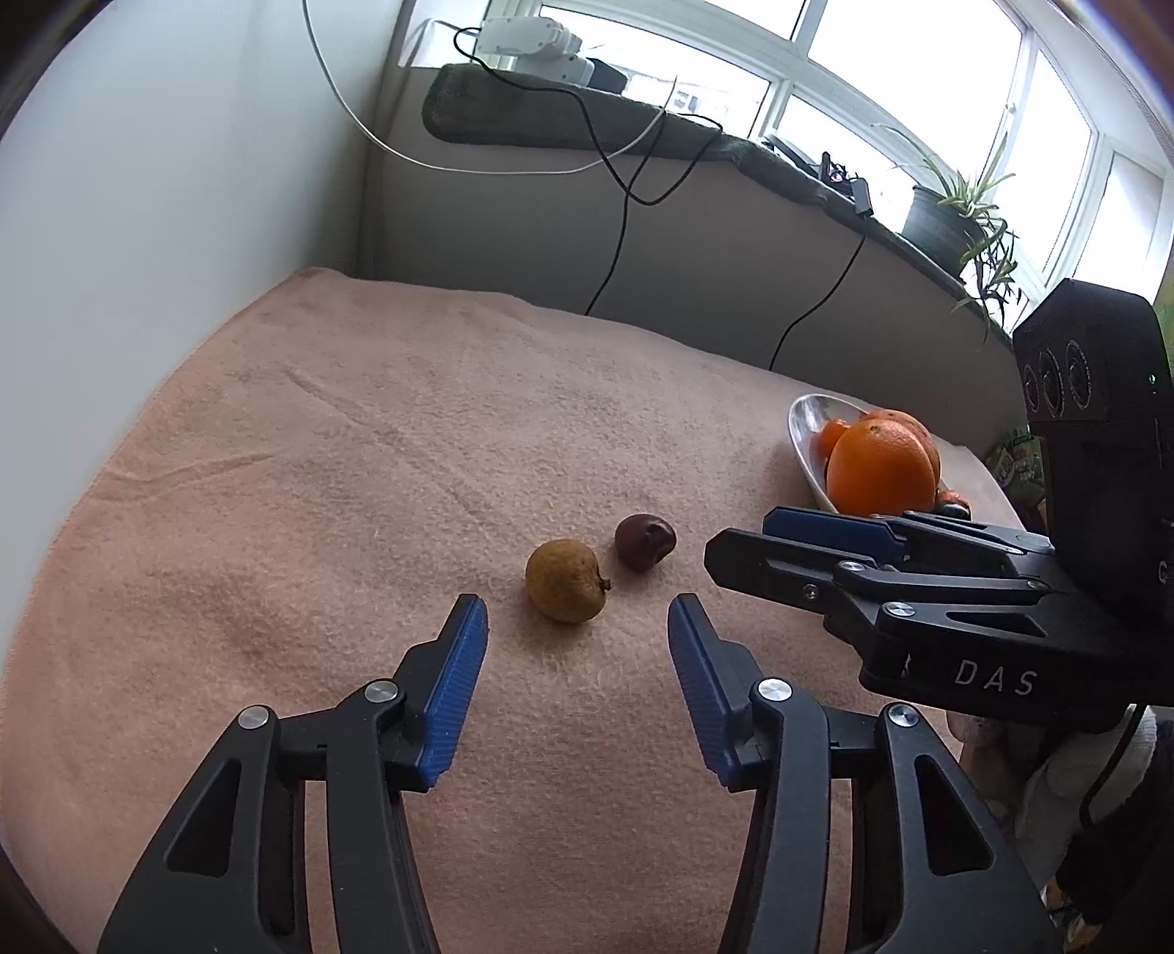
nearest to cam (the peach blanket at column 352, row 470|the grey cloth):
The peach blanket
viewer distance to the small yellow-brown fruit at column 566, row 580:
14.5 cm
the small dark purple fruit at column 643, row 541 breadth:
2.5 cm
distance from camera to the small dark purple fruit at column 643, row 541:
17.5 cm
